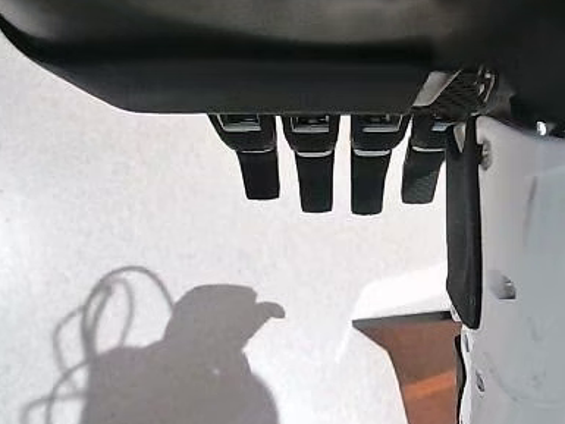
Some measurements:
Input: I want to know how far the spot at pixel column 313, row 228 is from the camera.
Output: 61.2 cm from the camera.
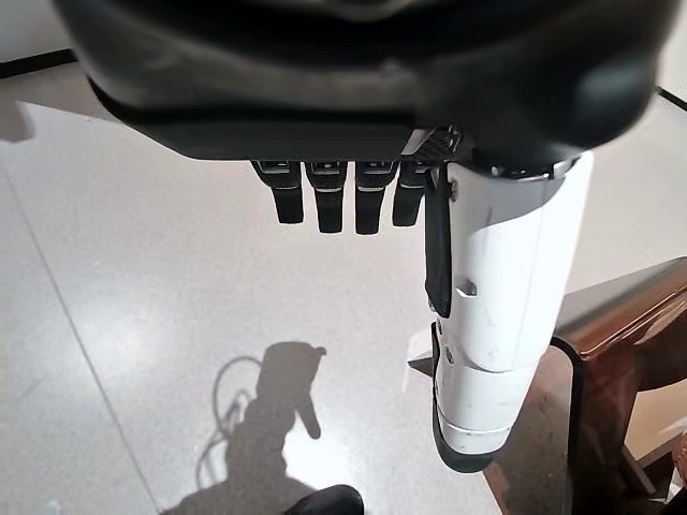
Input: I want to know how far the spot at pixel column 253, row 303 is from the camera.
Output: 66.5 cm from the camera.
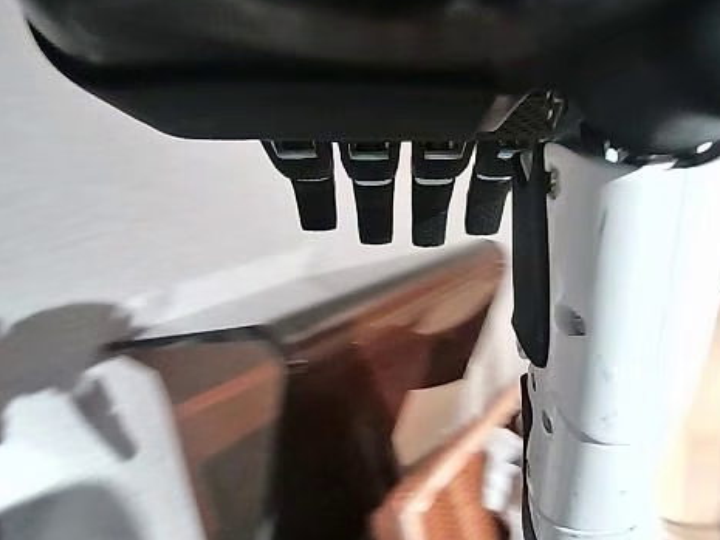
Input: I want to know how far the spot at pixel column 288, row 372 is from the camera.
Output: 28.5 cm from the camera.
